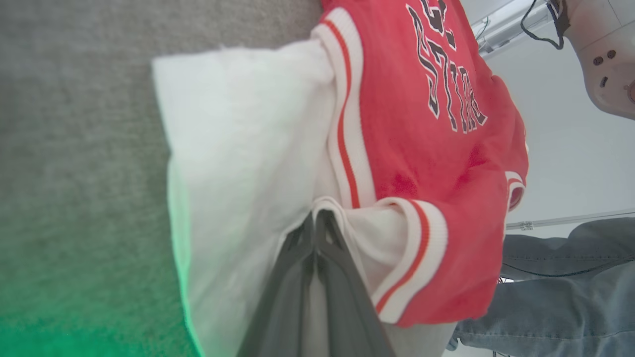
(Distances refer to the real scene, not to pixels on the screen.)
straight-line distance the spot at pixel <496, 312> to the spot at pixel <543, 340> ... 9.7 centimetres
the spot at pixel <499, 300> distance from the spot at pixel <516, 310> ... 3.8 centimetres
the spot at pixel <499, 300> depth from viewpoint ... 57.7 centimetres
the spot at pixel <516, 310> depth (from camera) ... 54.8 centimetres
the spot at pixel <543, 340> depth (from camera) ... 49.2 centimetres
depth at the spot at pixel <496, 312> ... 56.2 centimetres
